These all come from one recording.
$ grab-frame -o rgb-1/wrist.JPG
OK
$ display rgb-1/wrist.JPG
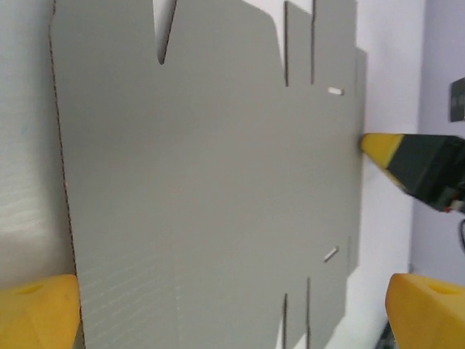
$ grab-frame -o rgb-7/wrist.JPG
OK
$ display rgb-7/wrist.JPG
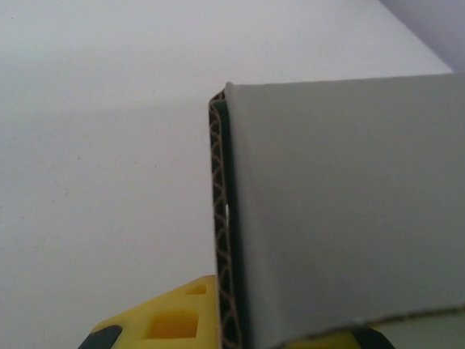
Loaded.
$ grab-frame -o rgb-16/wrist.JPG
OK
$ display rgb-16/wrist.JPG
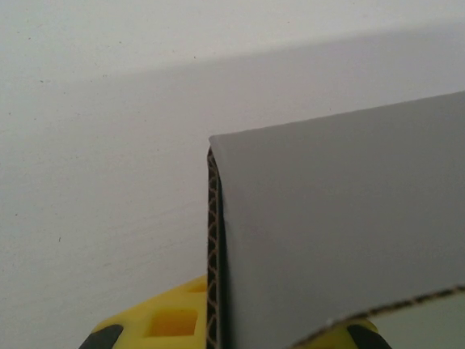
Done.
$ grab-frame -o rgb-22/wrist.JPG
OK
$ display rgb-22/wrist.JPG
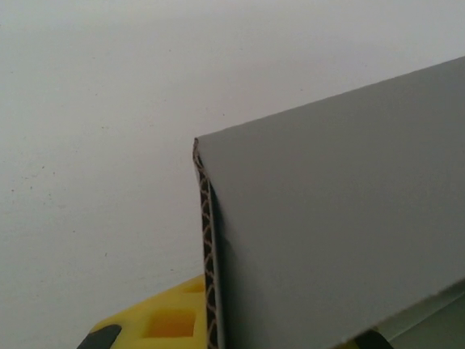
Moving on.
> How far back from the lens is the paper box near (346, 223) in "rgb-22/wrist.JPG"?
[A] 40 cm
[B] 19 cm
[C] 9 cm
C
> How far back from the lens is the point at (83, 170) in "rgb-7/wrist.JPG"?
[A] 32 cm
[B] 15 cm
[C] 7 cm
B
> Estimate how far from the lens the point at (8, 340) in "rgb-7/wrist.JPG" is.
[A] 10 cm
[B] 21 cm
A
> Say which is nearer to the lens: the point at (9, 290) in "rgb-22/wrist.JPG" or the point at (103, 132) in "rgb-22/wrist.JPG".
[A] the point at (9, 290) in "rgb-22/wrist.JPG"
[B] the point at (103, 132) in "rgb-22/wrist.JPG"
A
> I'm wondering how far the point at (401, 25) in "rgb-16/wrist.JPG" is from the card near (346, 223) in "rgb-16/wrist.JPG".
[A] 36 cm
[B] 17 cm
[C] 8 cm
B
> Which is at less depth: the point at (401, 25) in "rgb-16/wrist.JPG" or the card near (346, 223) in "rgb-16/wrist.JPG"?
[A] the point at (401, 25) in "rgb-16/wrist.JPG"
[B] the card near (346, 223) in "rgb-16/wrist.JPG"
B
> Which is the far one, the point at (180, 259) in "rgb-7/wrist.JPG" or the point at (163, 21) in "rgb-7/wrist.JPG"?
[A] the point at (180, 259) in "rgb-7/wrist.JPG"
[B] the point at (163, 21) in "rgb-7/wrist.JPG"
B
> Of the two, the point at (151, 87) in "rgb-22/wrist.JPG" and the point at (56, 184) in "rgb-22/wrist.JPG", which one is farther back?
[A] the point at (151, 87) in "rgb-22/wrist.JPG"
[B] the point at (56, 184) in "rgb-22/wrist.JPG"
A
